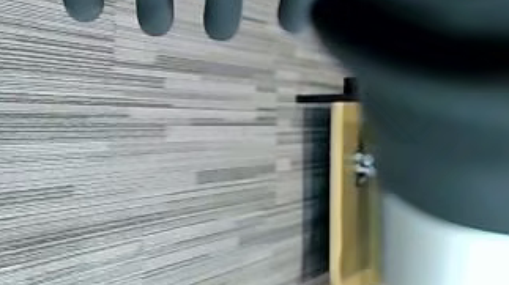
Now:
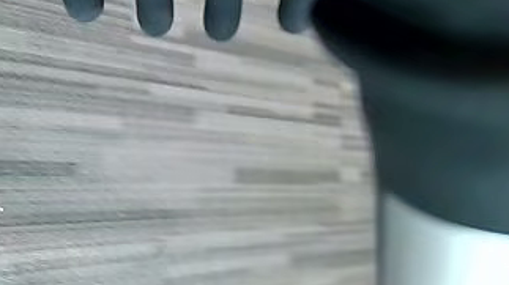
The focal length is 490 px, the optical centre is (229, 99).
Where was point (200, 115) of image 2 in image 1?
[170, 130]
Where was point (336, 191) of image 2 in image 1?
[273, 180]
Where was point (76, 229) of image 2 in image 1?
[75, 240]
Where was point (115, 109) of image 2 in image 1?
[103, 133]
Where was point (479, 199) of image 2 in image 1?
on the gripper
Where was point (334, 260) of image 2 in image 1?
[271, 236]
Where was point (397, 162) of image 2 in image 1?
on the gripper
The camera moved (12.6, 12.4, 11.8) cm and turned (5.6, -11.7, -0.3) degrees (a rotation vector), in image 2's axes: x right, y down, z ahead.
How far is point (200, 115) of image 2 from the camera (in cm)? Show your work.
Match in image 1: (170, 130)
Lens distortion: small
With the camera's turn undone = (170, 130) rotated by (-5.6, 11.7, 0.3) degrees = (270, 178)
Shift in x = 270 − 200 = 70 px
Pixels from centre = 270 − 229 = 41 px
Depth = (focal length × move right − pixels from centre × move ahead) ÷ shift = (490 × 12.6 − 41 × 11.8) ÷ 70 = (6174 − 483.8) ÷ 70 = 5690.2 ÷ 70 = 81.3 cm
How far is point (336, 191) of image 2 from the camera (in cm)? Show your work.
Match in image 1: (273, 180)
Lens distortion: small
With the camera's turn undone = (273, 180) rotated by (-5.6, 11.7, 0.3) degrees = (379, 235)
Shift in y = 235 − 191 = 44 px
Pixels from centre = 235 − 99 = 136 px
Depth = (focal length × move down − pixels from centre × move ahead) ÷ shift = (490 × 12.4 − 136 × 11.8) ÷ 44 = (6076 − 1604.8) ÷ 44 = 4471.2 ÷ 44 = 101.6 cm
